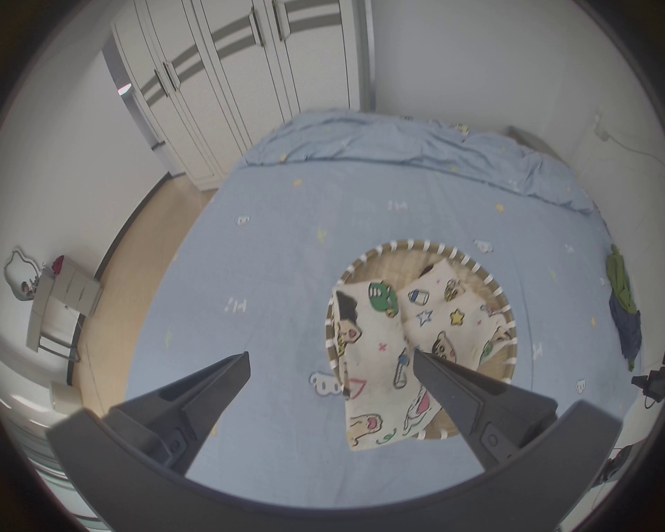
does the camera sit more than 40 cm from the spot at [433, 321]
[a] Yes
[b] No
[b] No
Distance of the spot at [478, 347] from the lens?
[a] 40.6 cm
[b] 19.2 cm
[b] 19.2 cm
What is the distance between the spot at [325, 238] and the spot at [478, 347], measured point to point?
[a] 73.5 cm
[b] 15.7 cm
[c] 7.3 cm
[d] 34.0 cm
[d] 34.0 cm
